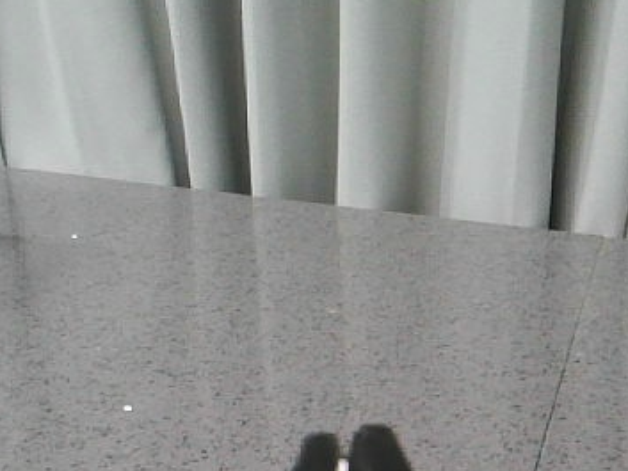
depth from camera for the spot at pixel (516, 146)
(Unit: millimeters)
708 mm
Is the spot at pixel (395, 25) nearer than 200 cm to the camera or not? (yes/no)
Yes
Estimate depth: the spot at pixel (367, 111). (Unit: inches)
29.7 in
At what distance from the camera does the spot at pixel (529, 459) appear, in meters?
0.422 m
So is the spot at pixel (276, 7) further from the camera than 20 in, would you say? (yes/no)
Yes
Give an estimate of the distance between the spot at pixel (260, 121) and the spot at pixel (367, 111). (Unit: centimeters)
10.8 cm
